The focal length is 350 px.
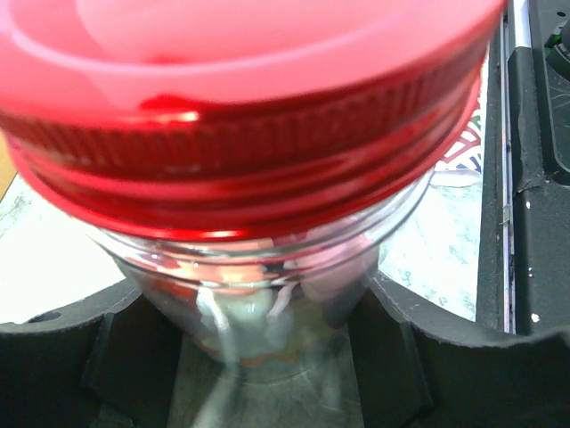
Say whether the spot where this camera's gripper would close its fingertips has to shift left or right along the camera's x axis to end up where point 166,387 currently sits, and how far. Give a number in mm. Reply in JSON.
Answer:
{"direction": "left", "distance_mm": 32}

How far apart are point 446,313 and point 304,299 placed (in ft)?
0.125

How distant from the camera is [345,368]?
0.433ft

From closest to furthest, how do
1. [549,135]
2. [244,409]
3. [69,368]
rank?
[69,368] < [244,409] < [549,135]

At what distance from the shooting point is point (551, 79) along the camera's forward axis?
210 mm

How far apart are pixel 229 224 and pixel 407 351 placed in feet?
0.164

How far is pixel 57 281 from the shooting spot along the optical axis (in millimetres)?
150

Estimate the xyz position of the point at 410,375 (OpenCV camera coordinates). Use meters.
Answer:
(0.026, 0.032, 0.070)

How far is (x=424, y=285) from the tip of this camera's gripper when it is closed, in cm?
6.8

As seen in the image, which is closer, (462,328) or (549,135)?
(462,328)

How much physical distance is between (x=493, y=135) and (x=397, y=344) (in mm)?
182

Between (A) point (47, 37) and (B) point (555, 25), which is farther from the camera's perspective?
(B) point (555, 25)

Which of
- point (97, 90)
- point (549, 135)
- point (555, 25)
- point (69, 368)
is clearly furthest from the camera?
point (555, 25)

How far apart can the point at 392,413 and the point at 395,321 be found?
23 mm

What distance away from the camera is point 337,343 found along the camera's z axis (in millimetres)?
137

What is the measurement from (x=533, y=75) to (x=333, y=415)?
0.238m

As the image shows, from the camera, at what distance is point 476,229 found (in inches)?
6.45

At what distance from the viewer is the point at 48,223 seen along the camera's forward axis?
0.165m

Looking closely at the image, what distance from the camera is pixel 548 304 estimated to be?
0.144 meters

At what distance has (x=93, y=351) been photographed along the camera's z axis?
0.068m

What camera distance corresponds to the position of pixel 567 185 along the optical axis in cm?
17.5

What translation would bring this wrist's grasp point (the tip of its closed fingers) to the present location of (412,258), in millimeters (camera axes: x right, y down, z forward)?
(64, 1, 7)

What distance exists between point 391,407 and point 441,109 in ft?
0.232

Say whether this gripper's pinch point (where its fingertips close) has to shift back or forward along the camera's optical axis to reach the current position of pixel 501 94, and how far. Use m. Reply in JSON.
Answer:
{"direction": "forward", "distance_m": 0.078}

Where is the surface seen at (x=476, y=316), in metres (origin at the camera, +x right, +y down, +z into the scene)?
(0.080, 0.042, 0.144)

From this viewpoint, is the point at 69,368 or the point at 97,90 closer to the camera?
the point at 97,90

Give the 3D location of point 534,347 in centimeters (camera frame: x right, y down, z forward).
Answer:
(2.9, 1.5, 4.0)
